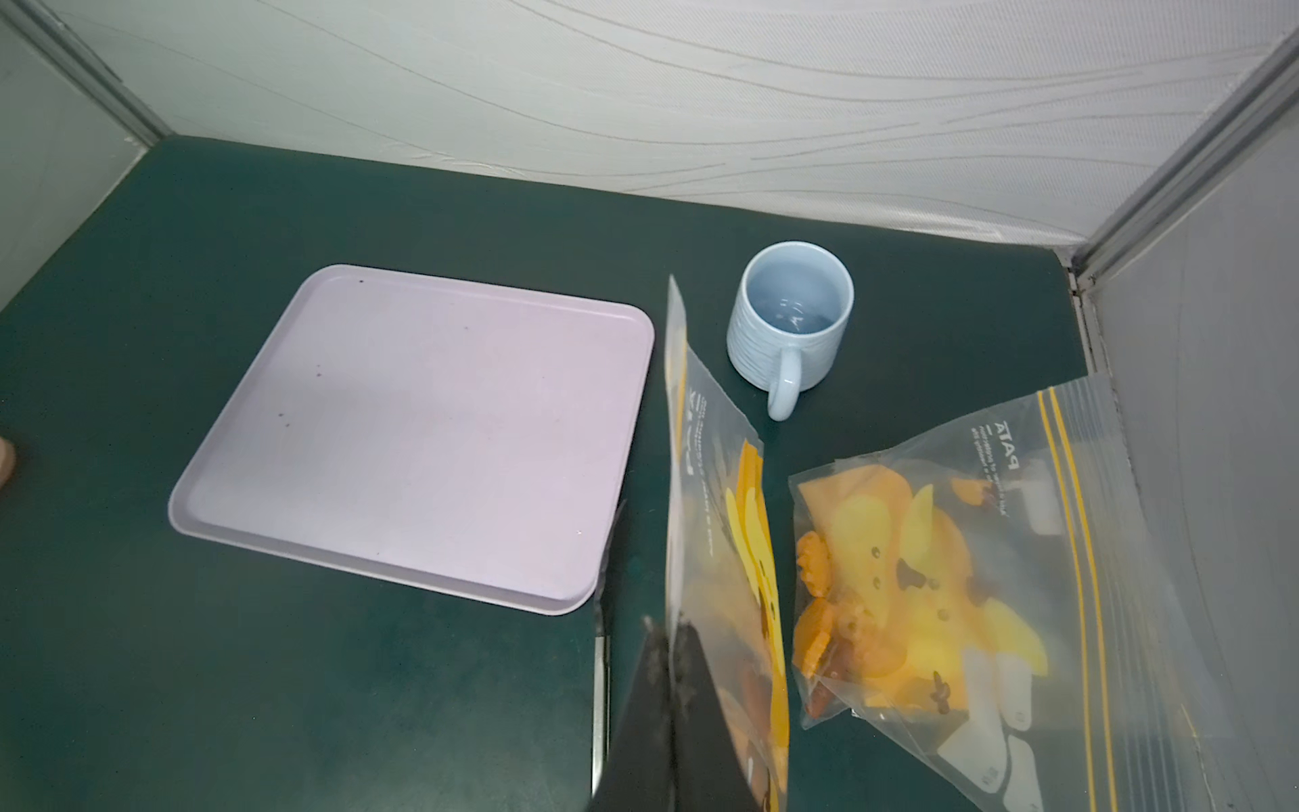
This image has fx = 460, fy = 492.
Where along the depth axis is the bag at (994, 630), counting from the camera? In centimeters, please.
24.3
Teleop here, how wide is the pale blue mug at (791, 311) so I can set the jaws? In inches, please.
3.5
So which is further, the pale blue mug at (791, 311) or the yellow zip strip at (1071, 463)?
pale blue mug
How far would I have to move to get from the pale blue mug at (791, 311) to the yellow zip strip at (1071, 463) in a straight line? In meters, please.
0.237
